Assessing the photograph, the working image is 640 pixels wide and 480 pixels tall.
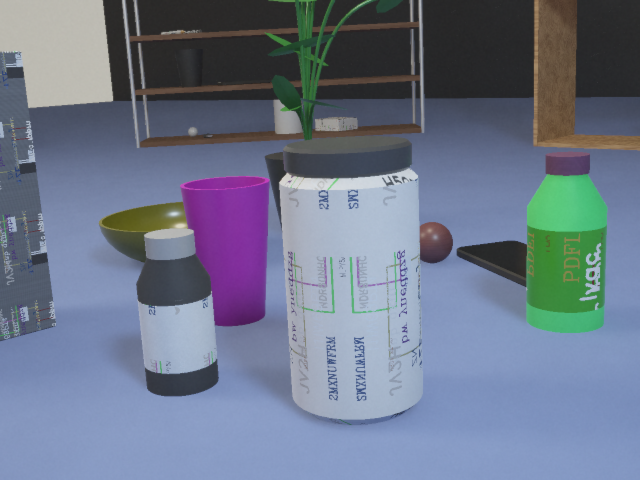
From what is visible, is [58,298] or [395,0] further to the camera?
[395,0]

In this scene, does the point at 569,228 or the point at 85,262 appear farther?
the point at 85,262

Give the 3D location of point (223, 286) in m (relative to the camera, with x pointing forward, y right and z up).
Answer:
(0.602, -0.073, -0.035)

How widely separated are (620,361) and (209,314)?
10.29 inches

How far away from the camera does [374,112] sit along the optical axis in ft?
9.85

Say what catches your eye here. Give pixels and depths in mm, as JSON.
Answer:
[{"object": "cup", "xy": [231, 242], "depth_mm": 592}, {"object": "jar", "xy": [352, 277], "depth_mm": 411}]

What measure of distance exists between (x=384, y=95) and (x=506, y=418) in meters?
3.65

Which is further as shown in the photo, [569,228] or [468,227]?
[468,227]

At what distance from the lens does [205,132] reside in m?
2.47

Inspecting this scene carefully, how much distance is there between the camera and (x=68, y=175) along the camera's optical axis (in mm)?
1585

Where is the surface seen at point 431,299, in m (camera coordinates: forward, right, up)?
(0.654, 0.092, -0.049)

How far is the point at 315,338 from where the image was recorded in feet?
1.40

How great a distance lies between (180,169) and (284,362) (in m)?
1.11

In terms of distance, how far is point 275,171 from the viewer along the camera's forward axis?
0.89 metres

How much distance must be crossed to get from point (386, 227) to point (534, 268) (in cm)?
19.8

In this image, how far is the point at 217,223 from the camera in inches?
23.10

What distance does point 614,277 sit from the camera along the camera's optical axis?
690 mm

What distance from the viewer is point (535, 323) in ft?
1.88
